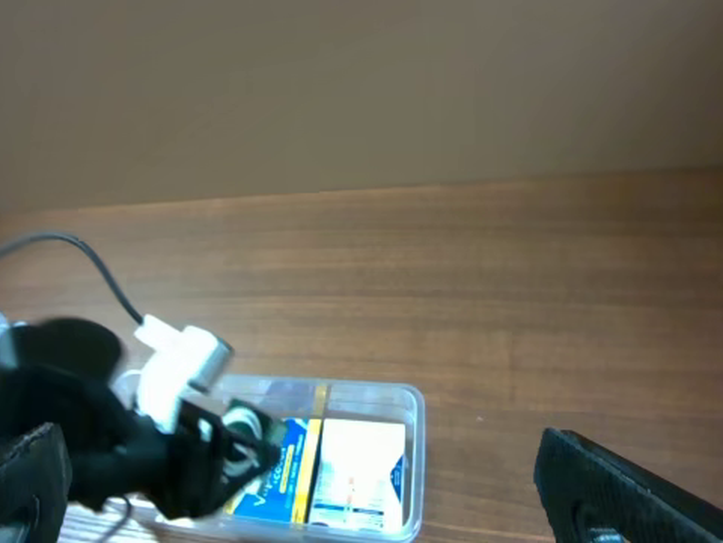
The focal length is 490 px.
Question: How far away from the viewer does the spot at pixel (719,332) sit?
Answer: Approximately 21.9 in.

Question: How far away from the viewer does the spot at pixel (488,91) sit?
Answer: Approximately 26.6 in.

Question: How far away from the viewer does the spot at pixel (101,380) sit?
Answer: Approximately 10.4 in.

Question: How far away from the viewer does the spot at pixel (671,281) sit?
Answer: Approximately 24.1 in.

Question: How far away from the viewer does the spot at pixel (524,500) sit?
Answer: Approximately 18.1 in.

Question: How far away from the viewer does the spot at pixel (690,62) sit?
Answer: Approximately 24.9 in.

